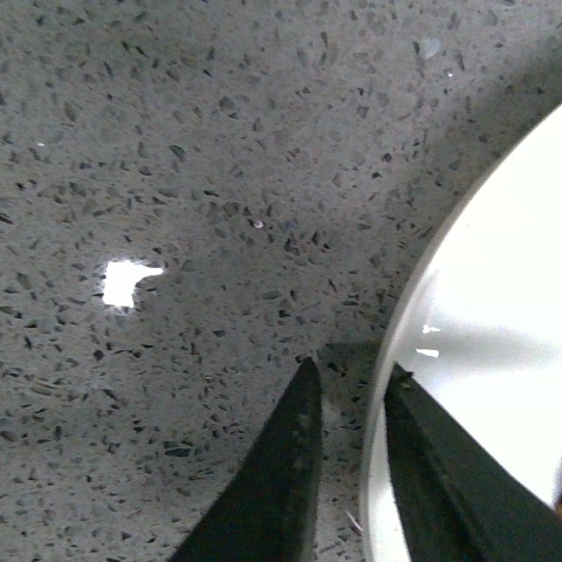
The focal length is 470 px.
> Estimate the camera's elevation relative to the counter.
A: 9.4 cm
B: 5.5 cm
A: 9.4 cm
